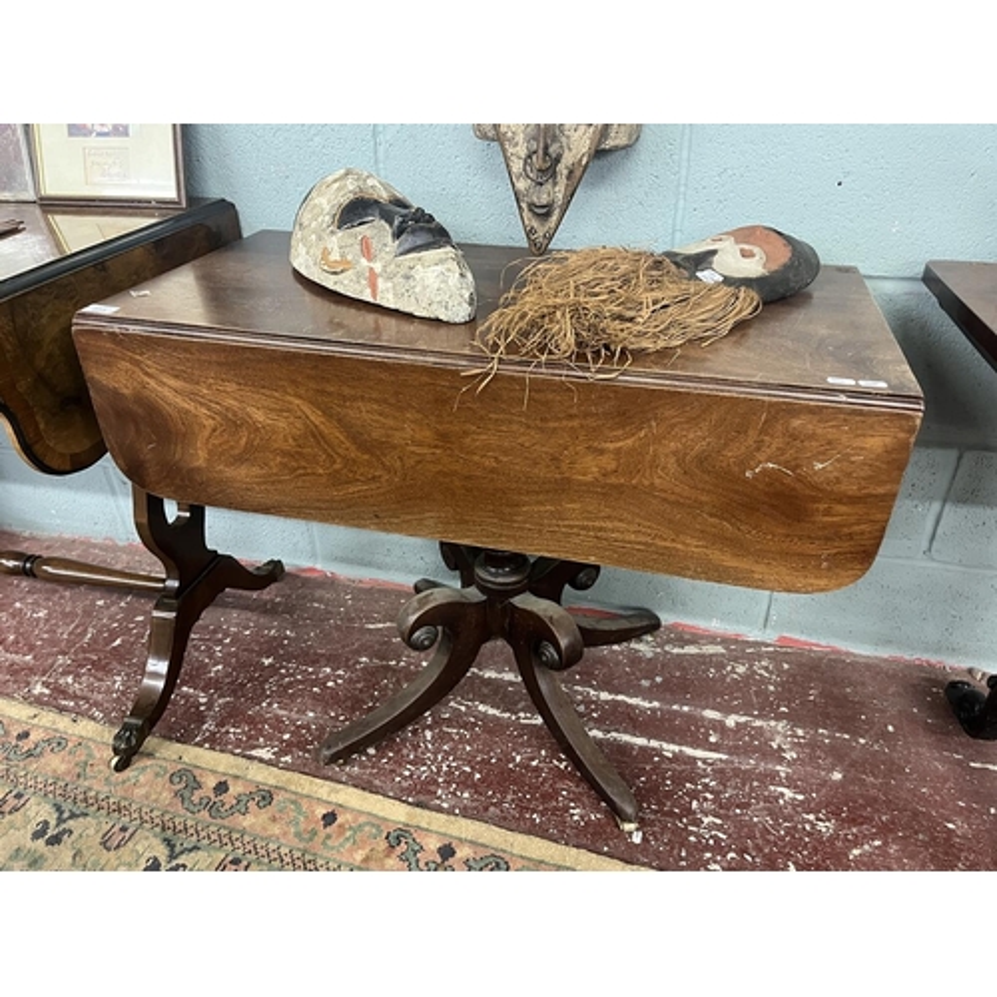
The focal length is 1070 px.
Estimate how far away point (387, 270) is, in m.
1.21
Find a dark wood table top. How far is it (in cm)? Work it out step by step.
Location: (523, 441)
Opposite edges: (86, 375), (906, 465)
Size in the image = sqrt((906 - 86)^2 + (465 - 375)^2) = 825 px
Physical size: about 88.1 cm
Distance from the camera = focal length * physical size / size in the image = 1070 * 88.1 / 825 = 114.3 cm
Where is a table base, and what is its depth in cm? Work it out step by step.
Location: (531, 641)
Opposite edges: (399, 633), (655, 629)
Size in the image = sqrt((655 - 399)^2 + (633 - 629)^2) = 256 px
Physical size: about 33.3 cm
Distance from the camera = focal length * physical size / size in the image = 1070 * 33.3 / 256 = 139.2 cm
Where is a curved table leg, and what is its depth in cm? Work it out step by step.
Location: (178, 607)
Opposite edges: (124, 768), (202, 507)
Size in the image = sqrt((202 - 124)^2 + (768 - 507)^2) = 272 px
Physical size: about 38.6 cm
Distance from the camera = focal length * physical size / size in the image = 1070 * 38.6 / 272 = 151.8 cm
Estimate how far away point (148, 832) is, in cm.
135.8
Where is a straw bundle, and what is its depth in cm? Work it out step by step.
Location: (609, 310)
Opposite edges: (481, 324), (760, 300)
Size in the image = sqrt((760 - 481)^2 + (324 - 300)^2) = 280 px
Physical size: about 29.9 cm
Distance from the camera = focal length * physical size / size in the image = 1070 * 29.9 / 280 = 114.3 cm
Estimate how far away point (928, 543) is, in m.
1.52
